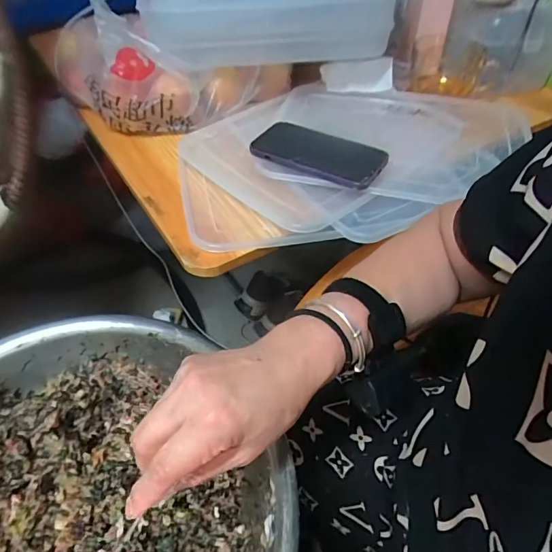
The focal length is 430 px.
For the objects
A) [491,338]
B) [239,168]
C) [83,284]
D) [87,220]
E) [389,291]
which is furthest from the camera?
[87,220]

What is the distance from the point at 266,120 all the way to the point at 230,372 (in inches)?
18.26

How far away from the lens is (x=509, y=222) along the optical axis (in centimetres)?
30.3

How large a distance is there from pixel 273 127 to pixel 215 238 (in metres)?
0.194

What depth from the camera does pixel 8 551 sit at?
0.385 metres

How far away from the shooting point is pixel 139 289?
1.434 metres

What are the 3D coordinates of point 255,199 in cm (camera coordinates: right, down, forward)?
(-2.5, -9.2, 52.2)

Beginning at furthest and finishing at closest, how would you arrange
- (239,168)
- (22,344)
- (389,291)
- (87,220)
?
(87,220)
(239,168)
(22,344)
(389,291)

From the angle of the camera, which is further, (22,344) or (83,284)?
(83,284)

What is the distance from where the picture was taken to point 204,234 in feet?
1.613

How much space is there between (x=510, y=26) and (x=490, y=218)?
467mm

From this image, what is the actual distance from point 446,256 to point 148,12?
47.9 centimetres

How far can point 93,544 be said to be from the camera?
367 mm

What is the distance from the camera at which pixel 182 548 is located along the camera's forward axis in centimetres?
39.0

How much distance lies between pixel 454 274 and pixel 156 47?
0.494 m

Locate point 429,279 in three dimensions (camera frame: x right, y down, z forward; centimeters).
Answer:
(13.0, 0.3, 36.8)

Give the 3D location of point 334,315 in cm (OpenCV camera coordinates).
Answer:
(4.4, 3.0, 32.8)

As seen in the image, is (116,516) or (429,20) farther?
(429,20)

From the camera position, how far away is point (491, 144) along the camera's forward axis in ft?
1.921

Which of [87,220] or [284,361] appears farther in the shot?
[87,220]

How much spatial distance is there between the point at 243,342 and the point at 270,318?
173 mm

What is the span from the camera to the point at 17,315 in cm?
131.3

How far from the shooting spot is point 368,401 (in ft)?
1.173
